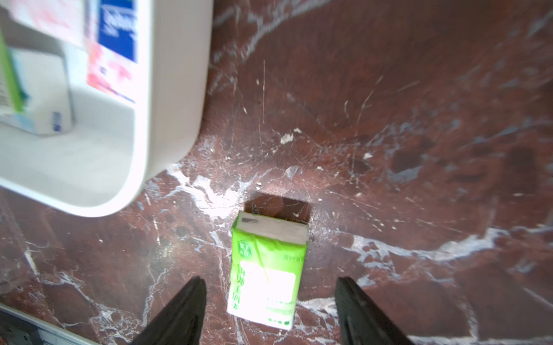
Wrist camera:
Query: what is distance of the surface at x=172, y=149 to the camera
Result: 11.5 cm
Query: please estimate depth for the surface at x=400, y=88
Result: 10.9 cm
Query: Could you estimate how far the surface at x=340, y=130 is from the camera?
Result: 12.2 cm
Query: What's the straight distance from the surface at x=172, y=149 over to the surface at x=317, y=216?
Result: 10.6 cm
